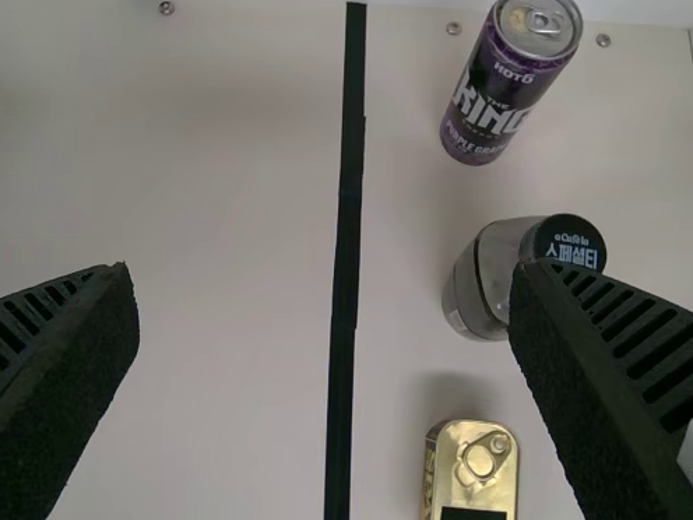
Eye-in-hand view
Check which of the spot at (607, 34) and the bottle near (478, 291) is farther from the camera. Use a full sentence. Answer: Comparing how far the spot at (607, 34) and the bottle near (478, 291) are from the camera, the farther is the spot at (607, 34).
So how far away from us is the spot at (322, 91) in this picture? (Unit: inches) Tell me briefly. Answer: The spot at (322, 91) appears at a camera distance of 18.3in.
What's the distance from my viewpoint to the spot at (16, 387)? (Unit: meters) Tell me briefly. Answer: The spot at (16, 387) lies at roughly 0.072m from the camera.
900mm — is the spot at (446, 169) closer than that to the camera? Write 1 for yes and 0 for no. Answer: 1
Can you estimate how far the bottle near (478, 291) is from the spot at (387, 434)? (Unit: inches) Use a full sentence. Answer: Measured in 3D, the distance from the spot at (387, 434) to the bottle near (478, 291) is 5.6in.
